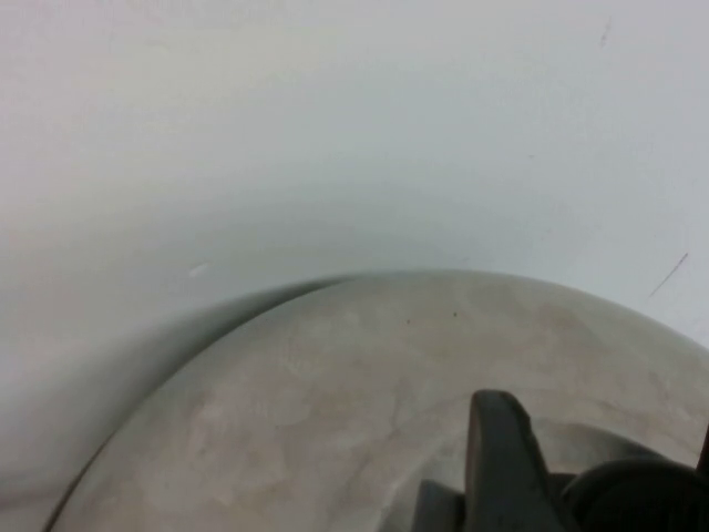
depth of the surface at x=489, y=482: 3.3 inches
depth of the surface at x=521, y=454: 3.5 inches
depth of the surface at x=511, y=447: 3.6 inches
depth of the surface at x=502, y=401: 4.2 inches
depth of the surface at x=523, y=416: 4.0 inches
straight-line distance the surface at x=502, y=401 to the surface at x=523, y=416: 0.2 inches
